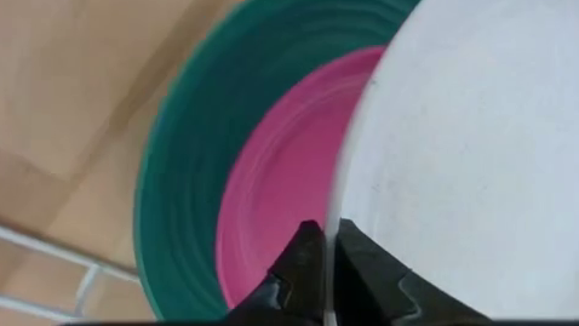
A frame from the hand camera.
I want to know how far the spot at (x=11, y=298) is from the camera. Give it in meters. 0.216 m
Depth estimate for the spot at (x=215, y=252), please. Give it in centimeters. 20.2 cm
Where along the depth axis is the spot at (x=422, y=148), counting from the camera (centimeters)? 12.7 cm
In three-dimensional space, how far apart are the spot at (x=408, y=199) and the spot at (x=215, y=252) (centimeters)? 11.1 cm
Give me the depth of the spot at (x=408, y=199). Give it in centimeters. 13.0 cm
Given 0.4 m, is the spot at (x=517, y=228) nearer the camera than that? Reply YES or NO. YES
